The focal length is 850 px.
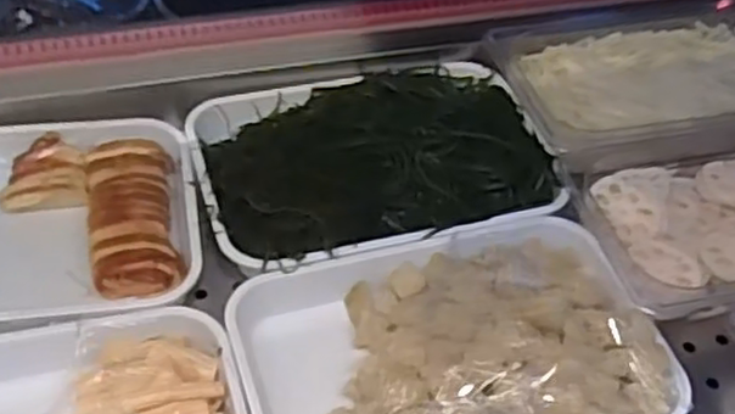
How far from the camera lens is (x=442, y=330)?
58.1 centimetres

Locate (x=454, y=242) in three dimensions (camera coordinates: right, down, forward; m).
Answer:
(0.066, 0.029, 0.650)

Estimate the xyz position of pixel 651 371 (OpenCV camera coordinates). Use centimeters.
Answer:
(19.4, 11.4, 57.4)

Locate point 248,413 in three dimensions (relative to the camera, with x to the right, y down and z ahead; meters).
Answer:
(-0.077, 0.135, 0.541)

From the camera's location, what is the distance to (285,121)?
71.2 cm

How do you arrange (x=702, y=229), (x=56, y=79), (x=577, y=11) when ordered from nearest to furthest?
(x=702, y=229), (x=56, y=79), (x=577, y=11)

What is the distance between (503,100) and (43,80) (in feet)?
1.52

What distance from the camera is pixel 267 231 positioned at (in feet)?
2.06

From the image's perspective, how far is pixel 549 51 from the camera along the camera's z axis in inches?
32.56

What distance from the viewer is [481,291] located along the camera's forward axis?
0.61m

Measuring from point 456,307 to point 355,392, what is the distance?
0.09 meters

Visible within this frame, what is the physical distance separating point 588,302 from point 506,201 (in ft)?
0.41

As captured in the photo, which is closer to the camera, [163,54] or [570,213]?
[570,213]

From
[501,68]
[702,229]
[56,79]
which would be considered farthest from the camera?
[56,79]

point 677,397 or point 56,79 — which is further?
point 56,79

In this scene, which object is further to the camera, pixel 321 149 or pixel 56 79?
pixel 56 79

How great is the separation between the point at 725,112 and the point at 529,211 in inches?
8.96

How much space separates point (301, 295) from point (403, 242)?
8.9 centimetres

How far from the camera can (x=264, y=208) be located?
2.102ft

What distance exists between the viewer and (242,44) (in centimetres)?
99.0

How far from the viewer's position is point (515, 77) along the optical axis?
78.8cm

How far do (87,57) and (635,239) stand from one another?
0.58 metres

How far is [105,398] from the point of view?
21.91 inches
